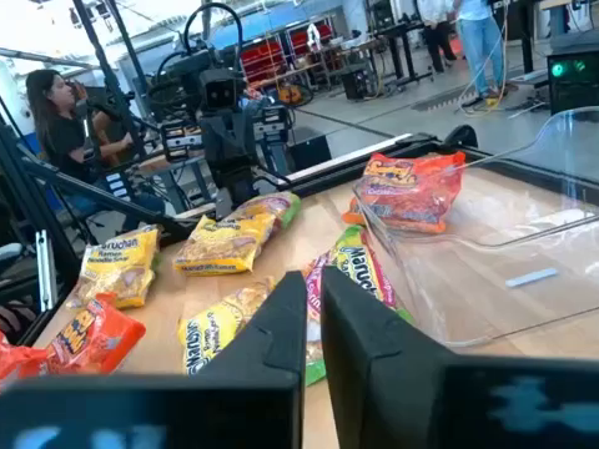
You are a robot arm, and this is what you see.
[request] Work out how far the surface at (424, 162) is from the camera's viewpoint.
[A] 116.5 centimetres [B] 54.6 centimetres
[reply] [B]
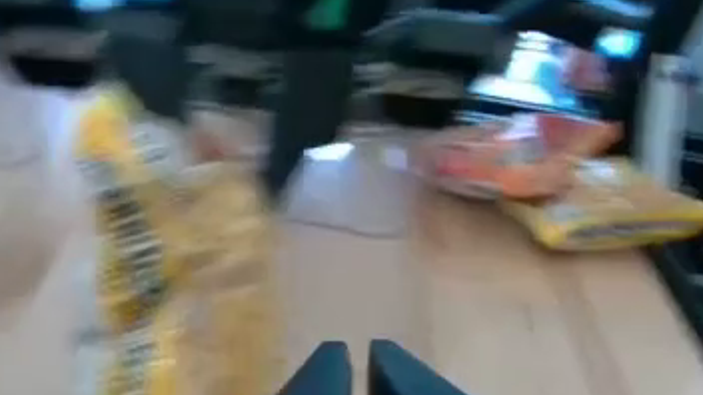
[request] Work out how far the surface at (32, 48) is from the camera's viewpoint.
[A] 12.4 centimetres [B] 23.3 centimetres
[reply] [B]
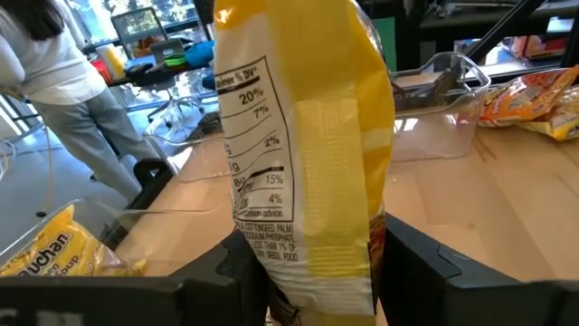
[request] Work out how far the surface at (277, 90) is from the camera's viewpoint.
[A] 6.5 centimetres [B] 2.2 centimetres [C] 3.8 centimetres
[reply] [A]
